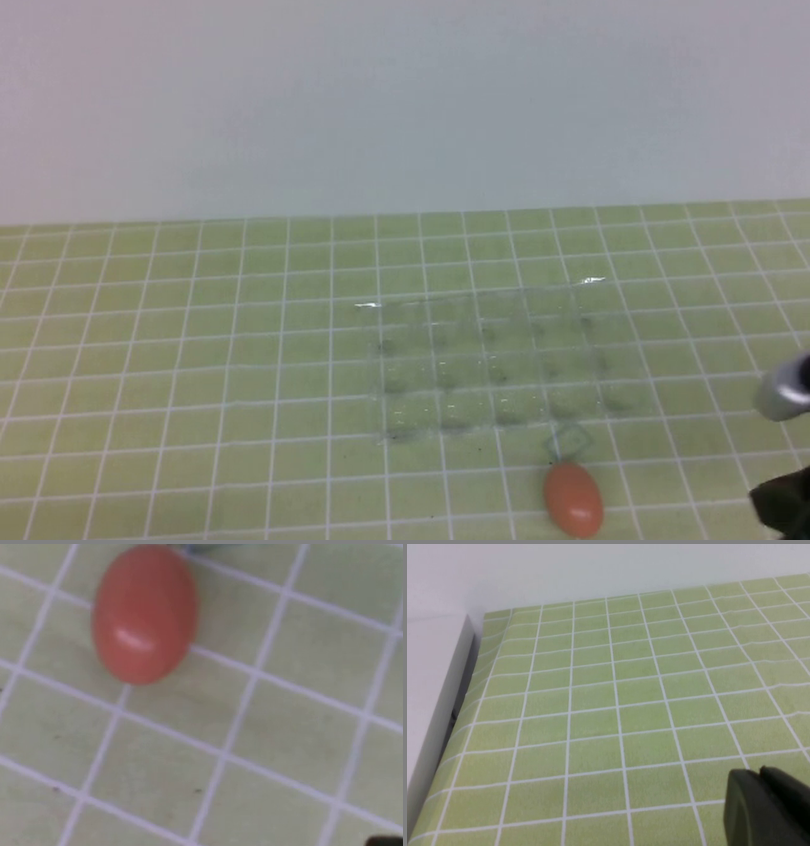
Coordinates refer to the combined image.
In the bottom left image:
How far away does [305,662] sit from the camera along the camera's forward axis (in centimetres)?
27.6

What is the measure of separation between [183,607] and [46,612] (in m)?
0.068

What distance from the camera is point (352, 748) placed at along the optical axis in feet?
0.879

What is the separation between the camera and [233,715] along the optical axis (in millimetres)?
270

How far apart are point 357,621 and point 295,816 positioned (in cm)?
8.8

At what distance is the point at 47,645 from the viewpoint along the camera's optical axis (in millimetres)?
274

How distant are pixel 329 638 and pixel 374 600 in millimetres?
26

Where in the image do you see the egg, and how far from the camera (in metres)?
(144, 611), 0.240 metres

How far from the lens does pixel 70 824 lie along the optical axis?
10.15 inches

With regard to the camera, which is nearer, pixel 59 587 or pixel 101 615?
pixel 101 615

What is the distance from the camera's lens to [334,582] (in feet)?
0.937

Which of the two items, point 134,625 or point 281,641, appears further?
point 281,641

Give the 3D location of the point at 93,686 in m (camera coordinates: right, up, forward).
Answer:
(-0.046, 0.004, 0.271)

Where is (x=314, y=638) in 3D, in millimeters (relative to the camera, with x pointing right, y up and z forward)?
(48, 24, 279)

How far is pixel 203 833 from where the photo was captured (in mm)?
258

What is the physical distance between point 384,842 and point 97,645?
159 millimetres

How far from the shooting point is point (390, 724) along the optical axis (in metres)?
0.271
